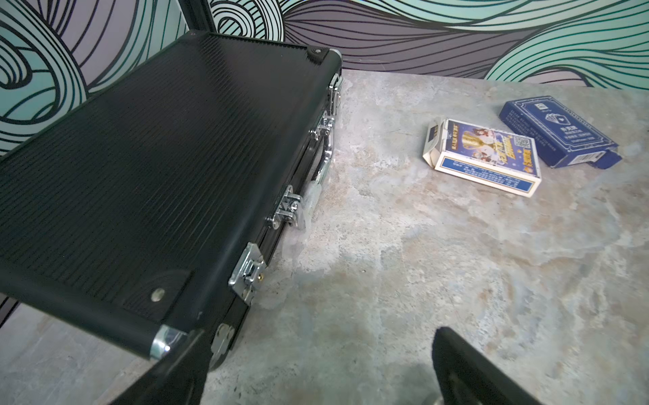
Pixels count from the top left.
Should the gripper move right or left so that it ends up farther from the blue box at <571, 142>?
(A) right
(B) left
B
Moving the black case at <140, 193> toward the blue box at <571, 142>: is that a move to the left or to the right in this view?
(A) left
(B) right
B
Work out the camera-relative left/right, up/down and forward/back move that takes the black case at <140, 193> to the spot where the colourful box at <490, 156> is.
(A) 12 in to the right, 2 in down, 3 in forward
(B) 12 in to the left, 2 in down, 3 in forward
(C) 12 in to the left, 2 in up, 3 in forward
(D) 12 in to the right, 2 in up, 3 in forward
D
